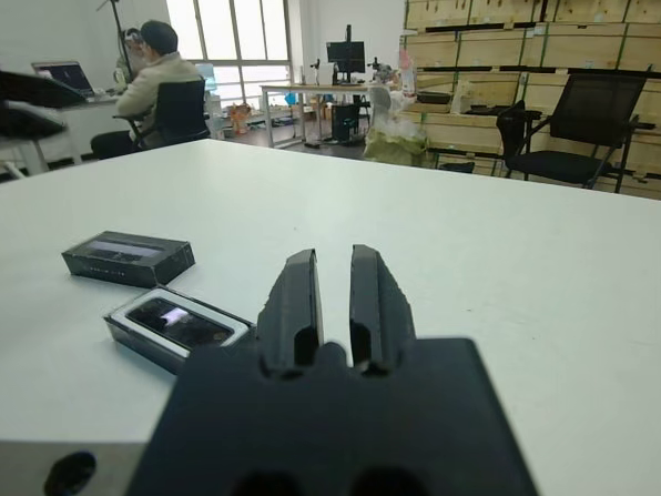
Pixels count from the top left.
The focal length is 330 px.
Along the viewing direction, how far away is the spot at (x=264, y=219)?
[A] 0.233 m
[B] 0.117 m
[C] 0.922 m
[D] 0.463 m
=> [D]
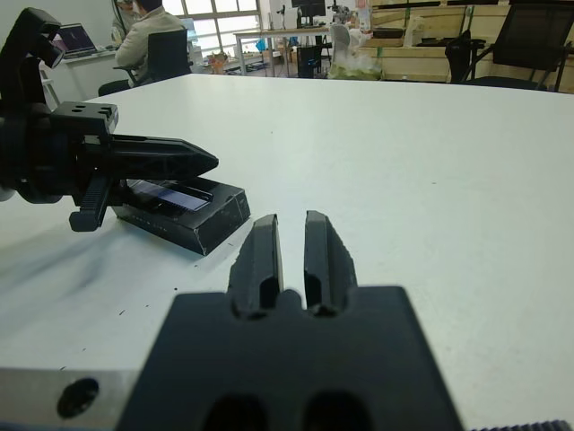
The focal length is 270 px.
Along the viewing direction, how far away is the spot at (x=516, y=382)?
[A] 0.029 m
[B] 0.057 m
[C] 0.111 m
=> [C]
